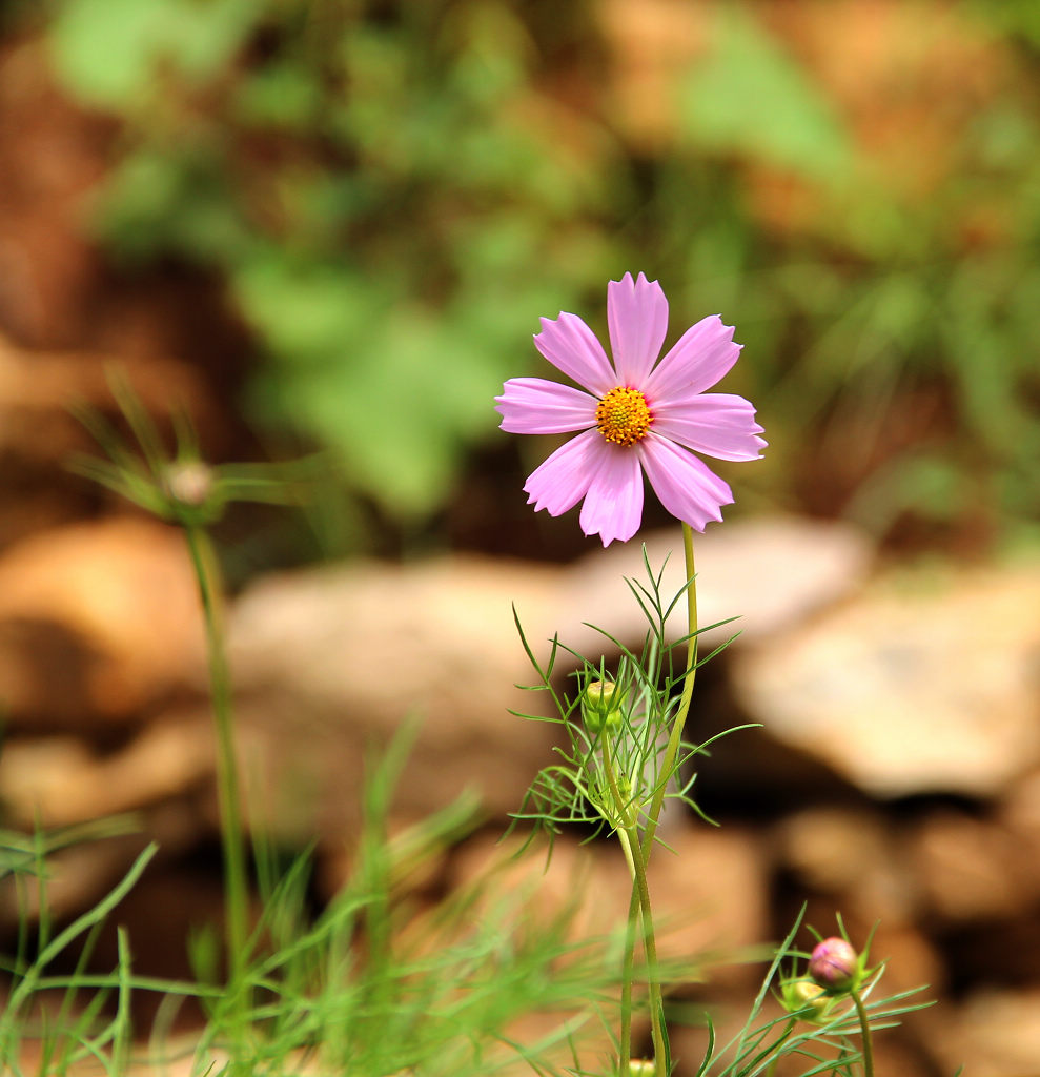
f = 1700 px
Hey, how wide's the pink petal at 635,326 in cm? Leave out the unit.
1.4
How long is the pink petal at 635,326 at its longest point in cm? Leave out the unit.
2.6
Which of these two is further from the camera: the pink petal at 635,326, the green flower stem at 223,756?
green flower stem
